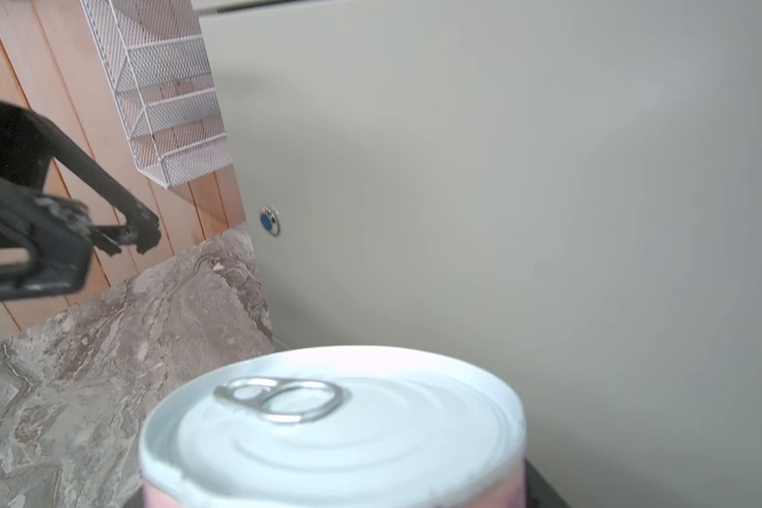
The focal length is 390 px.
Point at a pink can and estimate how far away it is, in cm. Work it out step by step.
Location: (332, 467)
Edges: (143, 475), (523, 475)
Size in pixels = 523 - 143 = 380 px
True size ~ 5.9 cm
Distance = focal length * true size / size in pixels = 390 * 5.9 / 380 = 6.1 cm
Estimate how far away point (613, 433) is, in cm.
19.8
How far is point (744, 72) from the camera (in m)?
0.117
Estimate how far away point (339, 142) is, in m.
0.249
